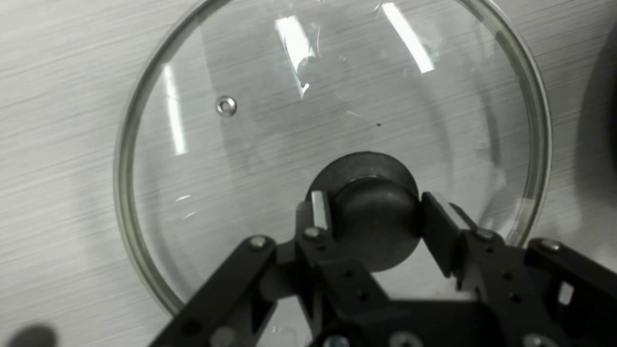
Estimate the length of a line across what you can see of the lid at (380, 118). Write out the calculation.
True size ≈ 24.3 cm
Endpoints: (115, 171), (542, 87)
Apparent size = √((542 - 115)² + (171 - 87)²) = 435 px
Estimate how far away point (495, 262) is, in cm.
10.4
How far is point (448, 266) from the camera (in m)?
0.140
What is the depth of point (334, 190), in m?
0.168
